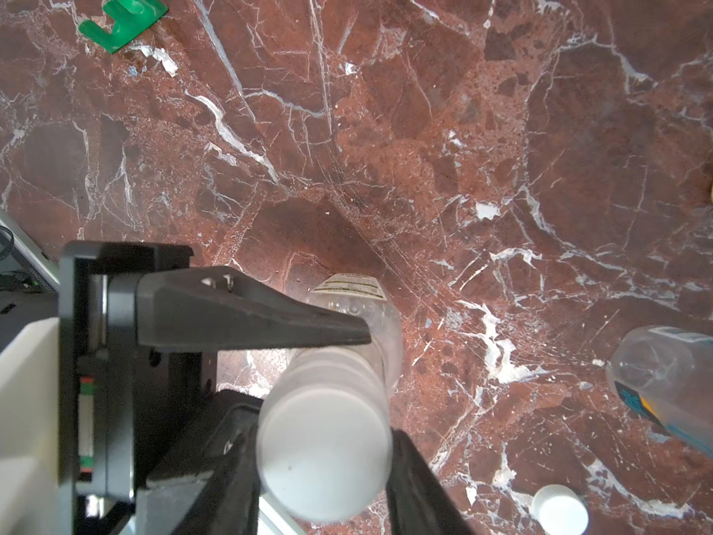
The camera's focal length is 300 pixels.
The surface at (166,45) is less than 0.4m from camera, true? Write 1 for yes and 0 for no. 1
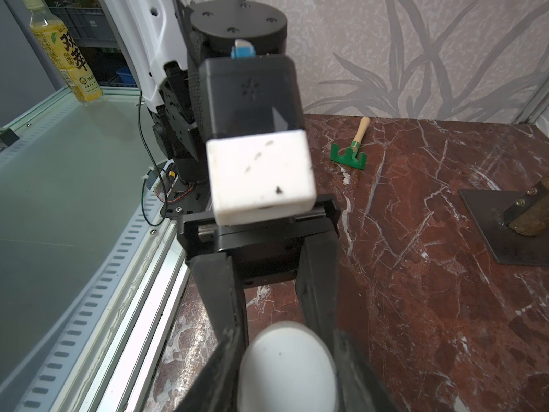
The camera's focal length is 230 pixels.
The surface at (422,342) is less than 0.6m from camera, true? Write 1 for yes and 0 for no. 1
